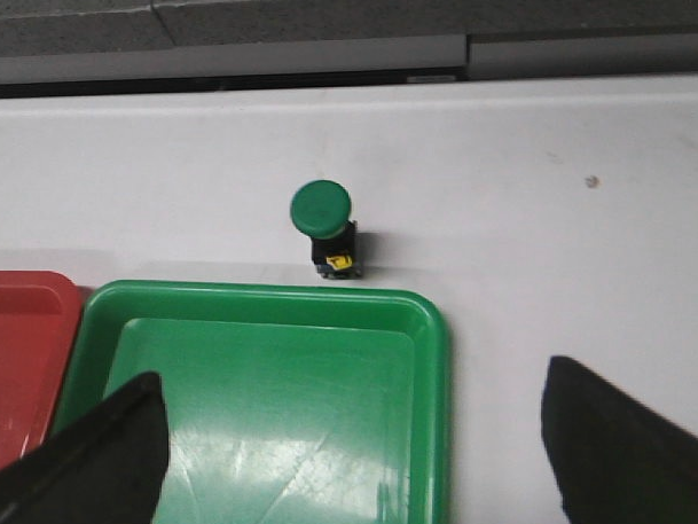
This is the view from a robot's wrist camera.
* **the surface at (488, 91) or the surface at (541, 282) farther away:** the surface at (488, 91)
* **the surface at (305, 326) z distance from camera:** 39.2 centimetres
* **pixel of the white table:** (534, 198)
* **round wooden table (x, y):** round wooden table not found
